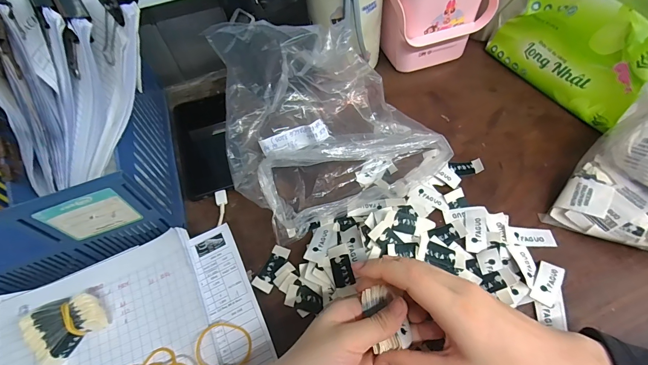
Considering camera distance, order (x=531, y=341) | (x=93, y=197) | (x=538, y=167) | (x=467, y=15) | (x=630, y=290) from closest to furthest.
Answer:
(x=531, y=341) < (x=93, y=197) < (x=630, y=290) < (x=538, y=167) < (x=467, y=15)

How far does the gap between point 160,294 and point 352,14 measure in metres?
0.348

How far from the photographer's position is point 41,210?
25.1 cm

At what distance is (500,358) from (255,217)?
0.846 ft

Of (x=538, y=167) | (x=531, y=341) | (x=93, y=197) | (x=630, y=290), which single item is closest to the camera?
(x=531, y=341)

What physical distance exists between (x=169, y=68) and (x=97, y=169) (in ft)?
0.931

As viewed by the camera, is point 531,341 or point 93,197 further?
point 93,197

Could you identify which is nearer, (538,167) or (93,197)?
(93,197)

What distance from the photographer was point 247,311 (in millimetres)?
293

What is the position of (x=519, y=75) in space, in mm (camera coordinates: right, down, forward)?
(264, -145, 446)

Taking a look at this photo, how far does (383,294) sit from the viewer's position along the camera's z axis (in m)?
0.265

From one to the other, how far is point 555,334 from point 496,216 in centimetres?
13.1

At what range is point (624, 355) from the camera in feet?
0.743

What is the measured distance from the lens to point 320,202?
373mm

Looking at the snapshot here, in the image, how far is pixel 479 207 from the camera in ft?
1.143

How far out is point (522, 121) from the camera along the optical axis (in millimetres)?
411

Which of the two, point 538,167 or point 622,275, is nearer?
point 622,275

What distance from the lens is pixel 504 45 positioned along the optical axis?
454mm

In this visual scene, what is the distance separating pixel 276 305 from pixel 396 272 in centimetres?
14.1

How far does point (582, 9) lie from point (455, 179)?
235 mm

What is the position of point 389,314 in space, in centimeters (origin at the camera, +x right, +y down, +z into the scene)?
(4.8, 9.7, 24.4)

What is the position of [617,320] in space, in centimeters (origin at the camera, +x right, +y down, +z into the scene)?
(25.7, 12.0, 28.9)

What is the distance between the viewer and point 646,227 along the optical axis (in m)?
0.294
